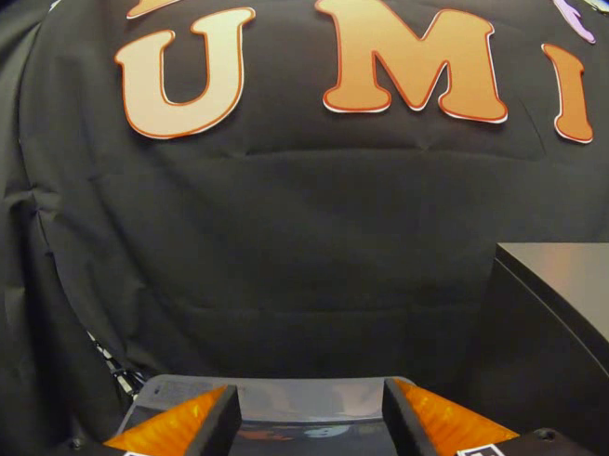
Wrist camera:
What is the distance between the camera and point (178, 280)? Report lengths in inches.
26 inches
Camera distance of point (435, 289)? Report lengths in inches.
25 inches
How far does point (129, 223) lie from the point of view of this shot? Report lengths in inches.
26 inches
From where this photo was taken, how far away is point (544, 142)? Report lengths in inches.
20 inches
